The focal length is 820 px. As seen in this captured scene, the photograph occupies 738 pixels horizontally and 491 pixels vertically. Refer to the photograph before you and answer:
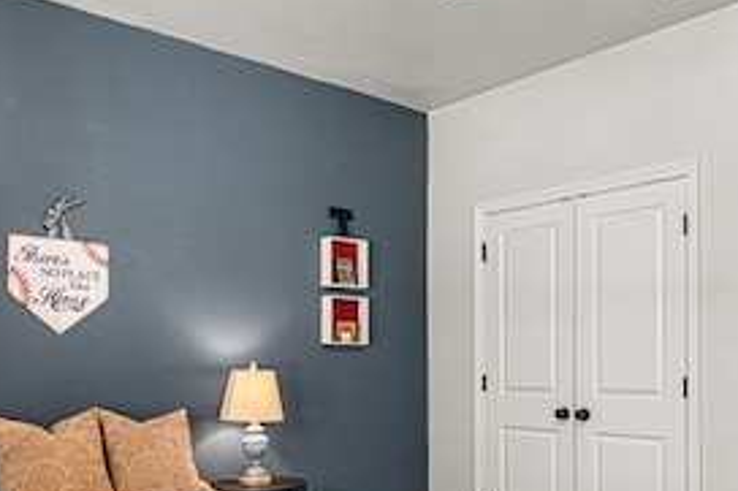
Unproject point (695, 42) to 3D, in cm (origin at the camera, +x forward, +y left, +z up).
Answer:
(373, -144, 86)

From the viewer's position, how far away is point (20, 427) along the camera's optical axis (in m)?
3.00

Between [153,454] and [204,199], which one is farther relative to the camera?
[204,199]

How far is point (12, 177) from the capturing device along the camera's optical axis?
3443mm

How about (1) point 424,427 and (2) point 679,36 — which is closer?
(2) point 679,36

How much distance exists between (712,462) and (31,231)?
305cm

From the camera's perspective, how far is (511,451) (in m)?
4.36

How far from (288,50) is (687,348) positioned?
2323 millimetres

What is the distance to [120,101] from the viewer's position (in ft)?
12.4

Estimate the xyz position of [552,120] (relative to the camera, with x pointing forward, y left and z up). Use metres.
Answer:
(4.33, -0.95, 0.61)

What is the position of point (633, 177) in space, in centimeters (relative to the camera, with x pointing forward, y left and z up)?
(391, -125, 30)

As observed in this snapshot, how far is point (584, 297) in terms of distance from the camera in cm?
409

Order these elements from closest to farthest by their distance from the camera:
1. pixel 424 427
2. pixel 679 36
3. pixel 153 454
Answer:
pixel 153 454
pixel 679 36
pixel 424 427

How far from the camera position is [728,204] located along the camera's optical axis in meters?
3.52

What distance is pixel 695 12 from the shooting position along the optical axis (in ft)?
12.1

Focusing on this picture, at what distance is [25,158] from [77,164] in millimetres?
212

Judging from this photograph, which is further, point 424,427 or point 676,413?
point 424,427

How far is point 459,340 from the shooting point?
471 cm

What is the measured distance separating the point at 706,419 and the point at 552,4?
189 centimetres

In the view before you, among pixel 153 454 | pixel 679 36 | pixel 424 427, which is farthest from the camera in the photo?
pixel 424 427

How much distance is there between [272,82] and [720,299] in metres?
2.39

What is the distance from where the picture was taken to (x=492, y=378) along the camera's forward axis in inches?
178

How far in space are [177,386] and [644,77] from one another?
2.60 metres
